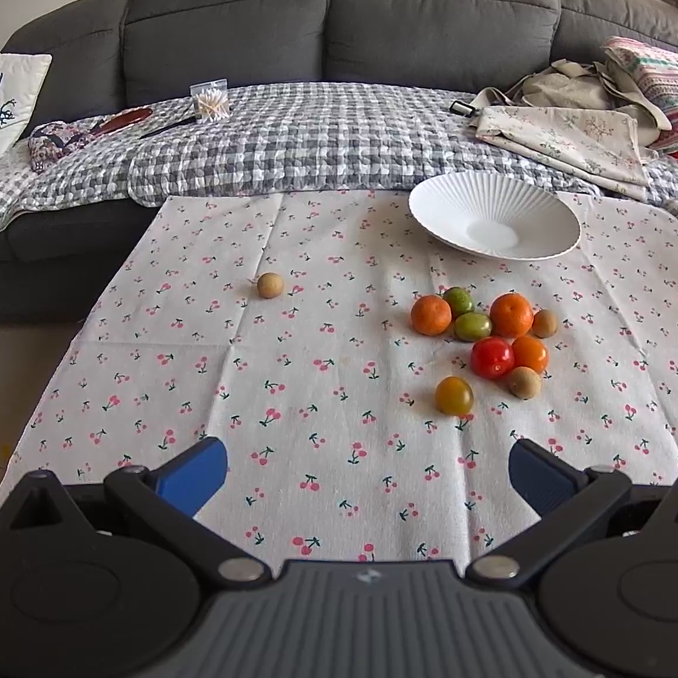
How wide should I open the fingers to get around the red tomato? -> 1.5 inches
What's the actual width across the orange at column 430, row 315? -> 1.5 inches
Give me the range from the camera to the orange at column 430, row 315. -> 15.2 inches
